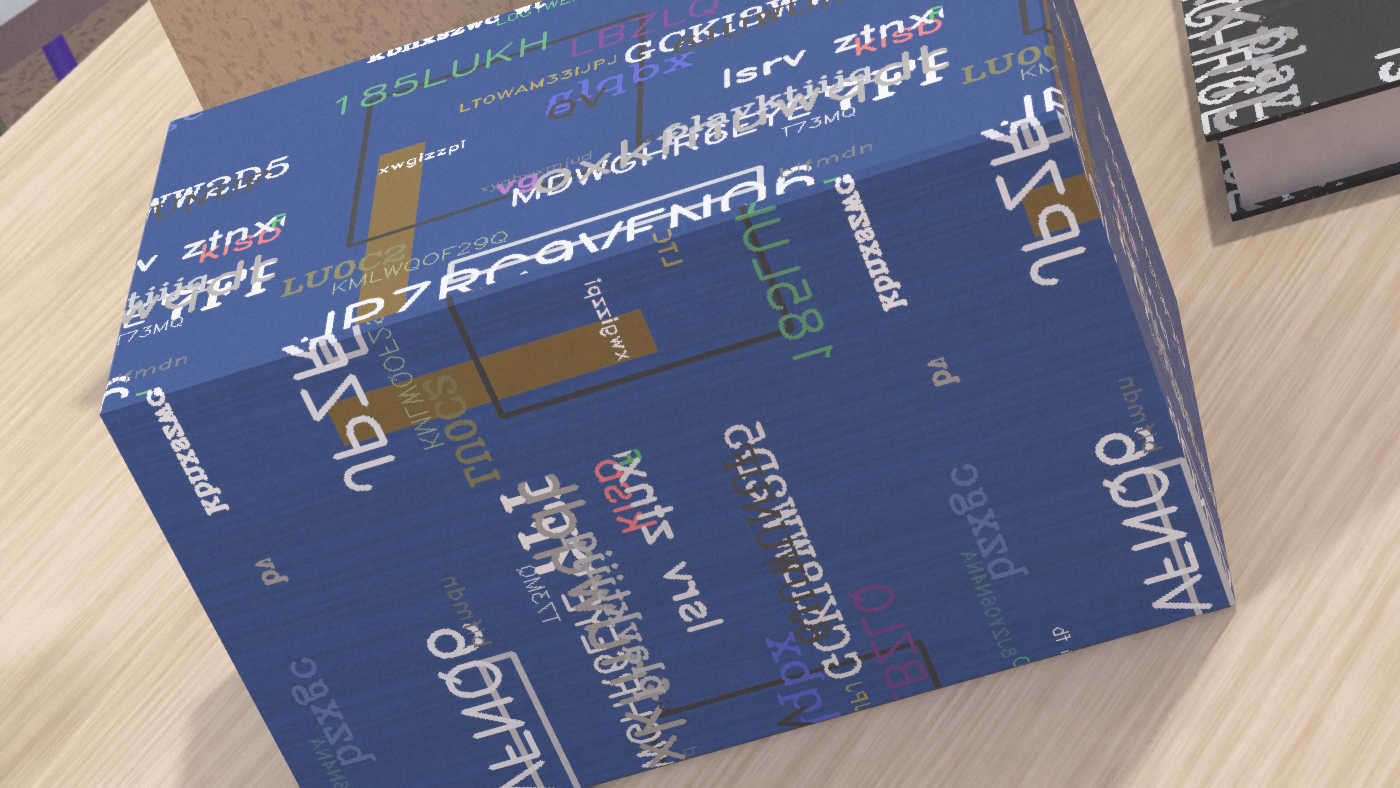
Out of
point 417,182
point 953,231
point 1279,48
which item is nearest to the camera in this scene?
point 953,231

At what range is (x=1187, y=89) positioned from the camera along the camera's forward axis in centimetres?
55.7

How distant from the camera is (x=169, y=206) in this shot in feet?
1.559

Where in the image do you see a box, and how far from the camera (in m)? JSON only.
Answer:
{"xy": [660, 382], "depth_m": 0.437}

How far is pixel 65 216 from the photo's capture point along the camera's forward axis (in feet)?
2.145

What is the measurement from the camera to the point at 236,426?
440mm

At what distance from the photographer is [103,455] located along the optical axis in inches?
22.89

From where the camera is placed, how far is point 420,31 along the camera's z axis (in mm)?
550

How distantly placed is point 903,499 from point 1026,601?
21mm

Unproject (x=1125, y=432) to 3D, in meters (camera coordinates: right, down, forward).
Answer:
(0.049, 0.004, 0.441)

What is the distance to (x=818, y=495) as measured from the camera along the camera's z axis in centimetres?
44.6

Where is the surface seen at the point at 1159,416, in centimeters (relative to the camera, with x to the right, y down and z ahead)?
(5.3, 0.3, 43.9)

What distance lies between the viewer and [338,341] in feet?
1.424

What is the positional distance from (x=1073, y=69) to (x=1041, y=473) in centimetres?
4.8

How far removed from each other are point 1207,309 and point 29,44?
38.16 inches

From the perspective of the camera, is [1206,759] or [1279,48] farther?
[1279,48]

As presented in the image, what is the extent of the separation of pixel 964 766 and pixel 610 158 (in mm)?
83

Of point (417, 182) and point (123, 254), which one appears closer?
point (417, 182)
